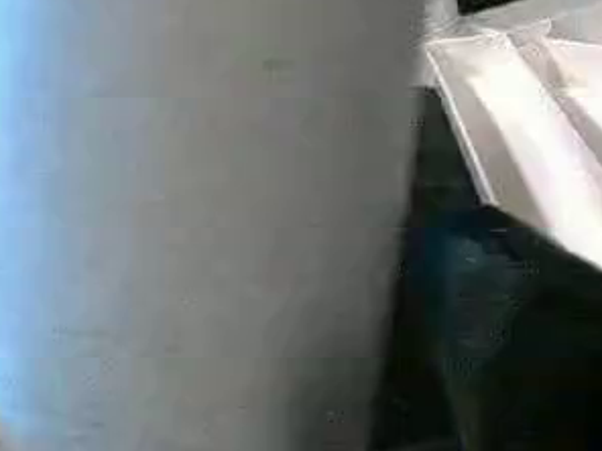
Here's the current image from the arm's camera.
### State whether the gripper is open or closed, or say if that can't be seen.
The photo is too blurry and close-up to tell whether the gripper is open or closed.

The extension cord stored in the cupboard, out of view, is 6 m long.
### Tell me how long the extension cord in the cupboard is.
The extension cord is 6 m long.

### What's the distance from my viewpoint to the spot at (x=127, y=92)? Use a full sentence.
The spot at (x=127, y=92) has a depth from the camera of 6.5 centimetres.

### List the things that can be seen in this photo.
There is a large blurry smooth surface, a pale tray-like object with raised edges at the upper right, and a dark area at the lower right.

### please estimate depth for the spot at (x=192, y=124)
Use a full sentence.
The spot at (x=192, y=124) is at a depth of 6.7 centimetres.

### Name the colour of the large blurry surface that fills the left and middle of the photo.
It is mostly grey, with a bluish tint along the left edge.

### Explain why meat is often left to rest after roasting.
Resting lets the juices settle back through the meat, so less runs out when it is carved.

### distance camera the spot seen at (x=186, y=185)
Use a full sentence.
The distance between the lens and the spot seen at (x=186, y=185) is 6.9 centimetres.

